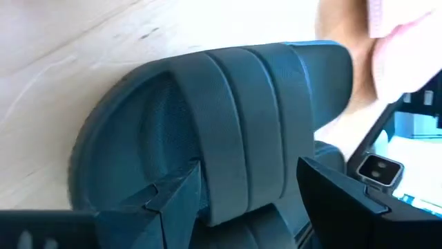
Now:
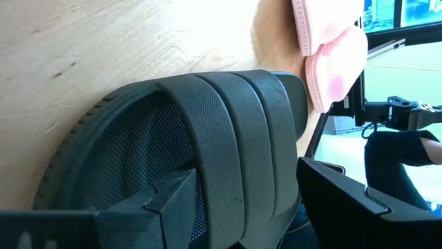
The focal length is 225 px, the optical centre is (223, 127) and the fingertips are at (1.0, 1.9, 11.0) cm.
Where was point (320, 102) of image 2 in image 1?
[384, 90]
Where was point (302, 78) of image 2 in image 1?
[368, 62]
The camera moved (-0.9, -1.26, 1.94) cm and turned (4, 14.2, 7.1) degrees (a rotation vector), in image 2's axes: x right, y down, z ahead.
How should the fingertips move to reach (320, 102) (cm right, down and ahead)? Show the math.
Match in image 1: (384, 90)
Lens distortion: small, but the point shifts too little to triangulate reliably
Depth by eye ~ 30.7 cm
Right of the camera ~ 13.4 cm
Down from the camera ~ -3.4 cm
Offset = (right, down, depth) - fingertips = (13.4, -3.4, 30.7) - (1.0, 1.9, 11.0) = (12.4, -5.3, 19.7) cm
Between the fingers? no
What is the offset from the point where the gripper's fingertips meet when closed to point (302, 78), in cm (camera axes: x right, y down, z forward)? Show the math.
Match in image 1: (368, 62)
Lens distortion: small, but the point shifts too little to triangulate reliably
Depth by eye ~ 31.4 cm
Right of the camera ~ 11.2 cm
Down from the camera ~ -6.9 cm
Offset = (right, down, depth) - fingertips = (11.2, -6.9, 31.4) - (1.0, 1.9, 11.0) = (10.2, -8.8, 20.4) cm
Between the fingers? no
